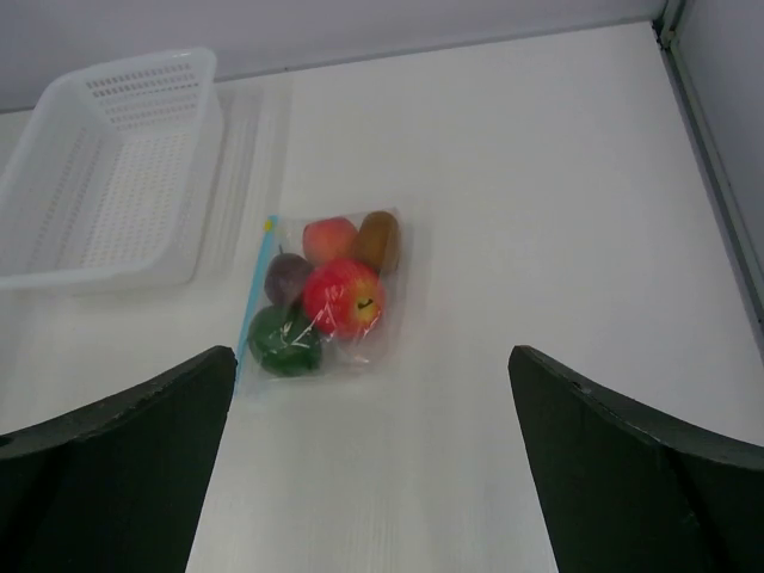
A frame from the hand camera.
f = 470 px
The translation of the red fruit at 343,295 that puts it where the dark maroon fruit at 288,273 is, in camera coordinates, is 6.2 cm left, 2.2 cm up and 5.0 cm forward.
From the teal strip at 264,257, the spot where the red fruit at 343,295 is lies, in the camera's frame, 10.5 cm right, 4.5 cm down and 11.9 cm back.
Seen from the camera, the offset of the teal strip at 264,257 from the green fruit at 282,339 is 4.6 cm left, 8.8 cm up and 11.6 cm forward.
